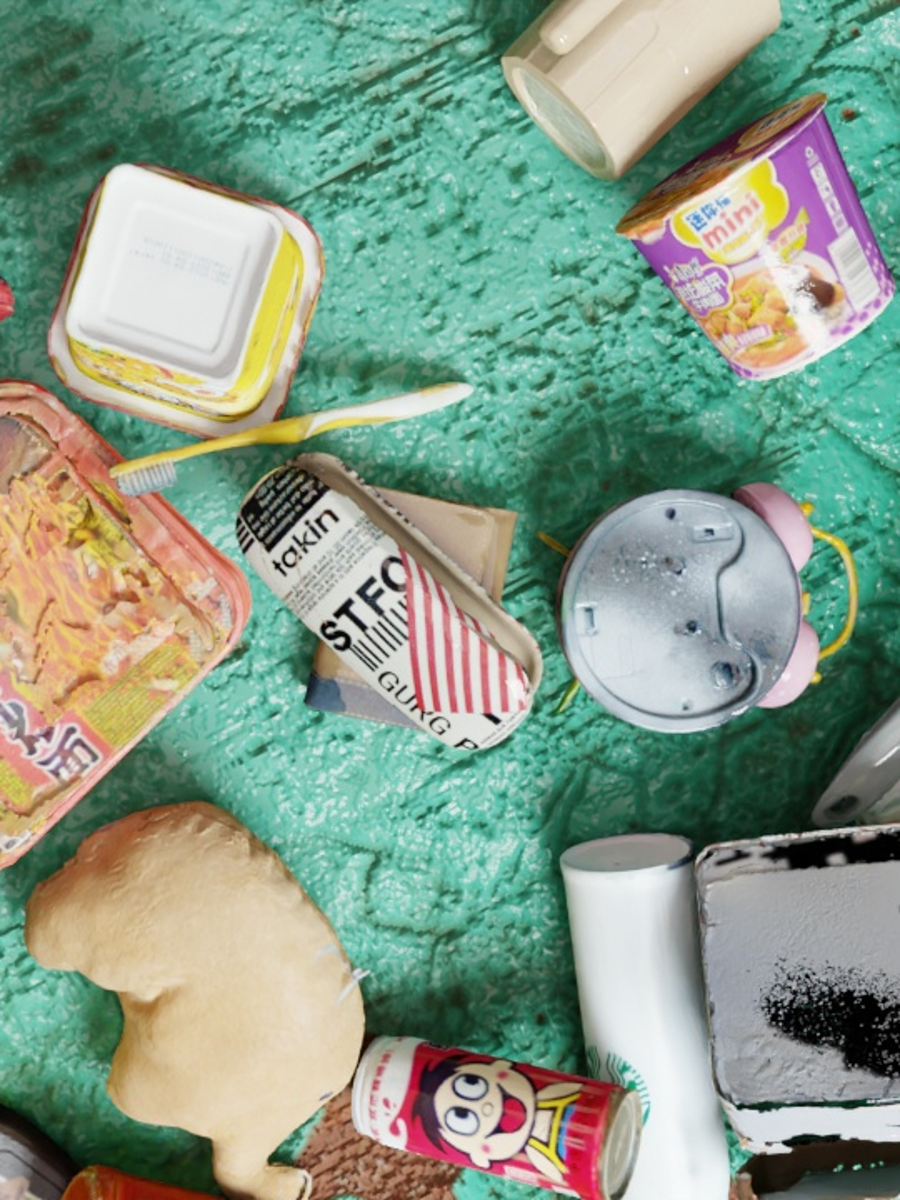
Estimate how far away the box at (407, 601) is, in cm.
71.9
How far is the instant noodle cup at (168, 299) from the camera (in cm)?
68.3
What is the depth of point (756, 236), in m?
0.67
